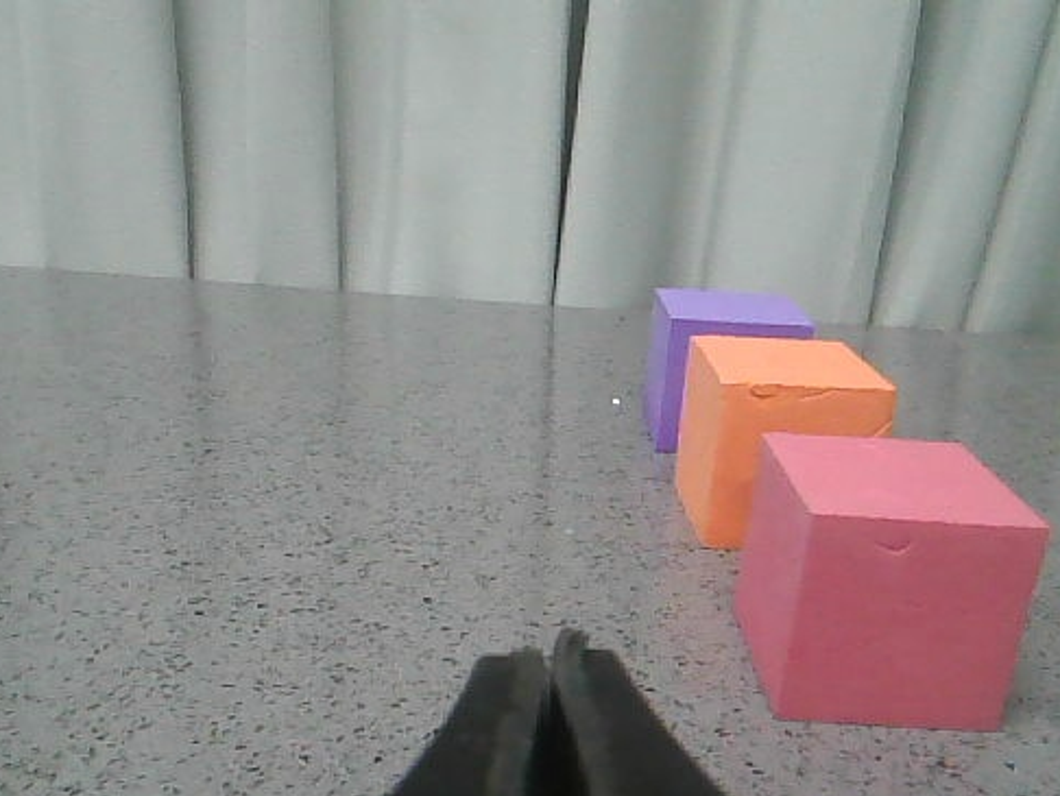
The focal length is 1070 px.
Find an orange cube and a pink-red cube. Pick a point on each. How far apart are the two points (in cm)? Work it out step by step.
Orange cube: pixel (749, 387), depth ~ 35.8 cm
Pink-red cube: pixel (895, 555), depth ~ 26.7 cm
Difference in the image plane ~ 5.3 cm
Depth difference = 35.8 - 26.7 = 9.1 cm
Distance = sqrt(difference in the image plane**2 + depth difference**2) = sqrt(5.3**2 + 9.1**2) = 10.5 cm
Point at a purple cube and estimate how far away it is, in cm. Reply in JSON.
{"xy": [685, 310], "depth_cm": 45.8}
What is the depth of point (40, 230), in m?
0.689
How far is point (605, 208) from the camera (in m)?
0.673
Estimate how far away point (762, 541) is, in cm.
30.9
